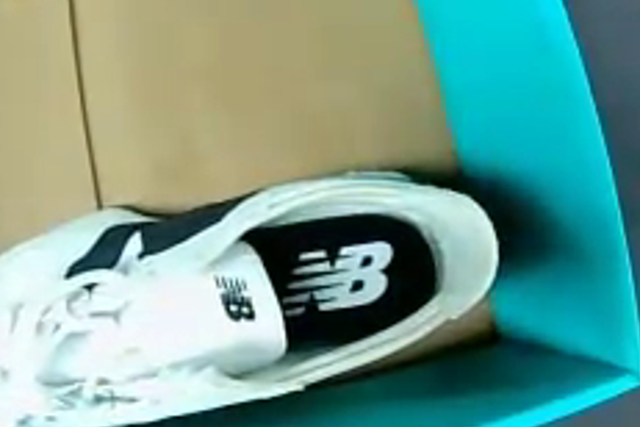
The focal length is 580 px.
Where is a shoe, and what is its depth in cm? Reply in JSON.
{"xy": [117, 320], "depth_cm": 23.4}
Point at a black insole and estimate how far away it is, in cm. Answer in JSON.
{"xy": [347, 273], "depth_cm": 27.7}
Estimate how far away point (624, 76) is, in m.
0.359
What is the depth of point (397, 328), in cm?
24.4
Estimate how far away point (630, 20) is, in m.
0.361
